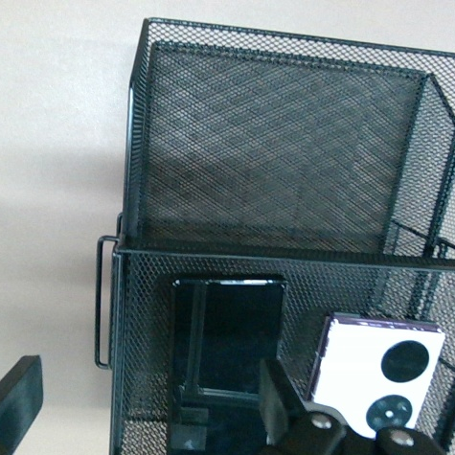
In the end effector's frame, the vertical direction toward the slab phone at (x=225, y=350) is down.
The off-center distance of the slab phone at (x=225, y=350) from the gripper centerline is 4.1 cm to the right.
